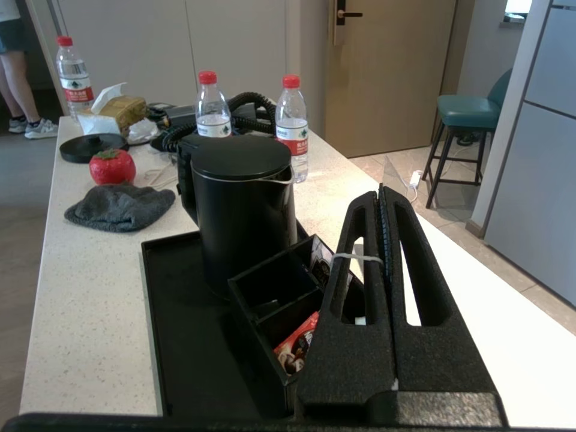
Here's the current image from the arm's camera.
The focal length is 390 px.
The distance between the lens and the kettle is 43 centimetres.
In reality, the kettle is 14 centimetres wide.
